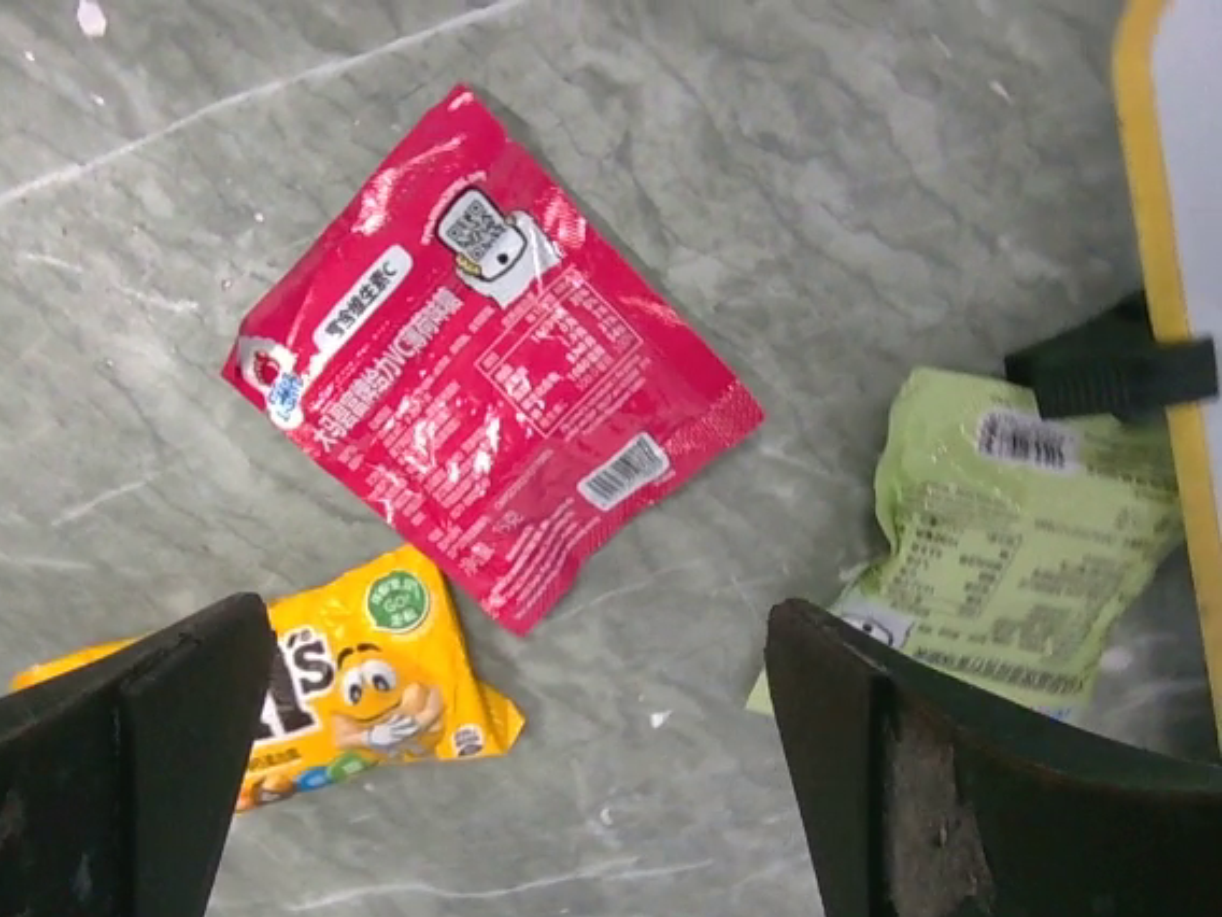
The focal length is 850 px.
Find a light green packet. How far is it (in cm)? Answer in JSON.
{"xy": [1029, 526], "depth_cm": 19.4}
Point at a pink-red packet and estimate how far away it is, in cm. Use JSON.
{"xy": [463, 354], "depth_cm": 20.1}
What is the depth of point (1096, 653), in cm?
21.4
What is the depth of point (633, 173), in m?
0.195
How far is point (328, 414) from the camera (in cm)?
20.8
